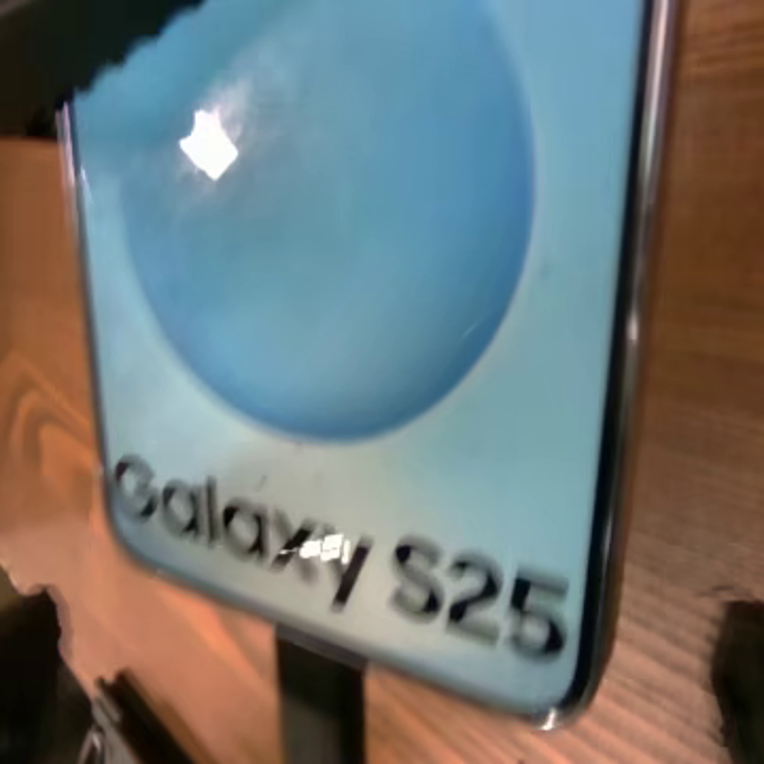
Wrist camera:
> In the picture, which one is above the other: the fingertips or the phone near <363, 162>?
The phone near <363, 162> appears above the fingertips in the picture.
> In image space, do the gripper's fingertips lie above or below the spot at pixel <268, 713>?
The gripper's fingertips appear above the spot at pixel <268, 713> in the photo.
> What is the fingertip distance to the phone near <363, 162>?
It's 6.3 centimeters.
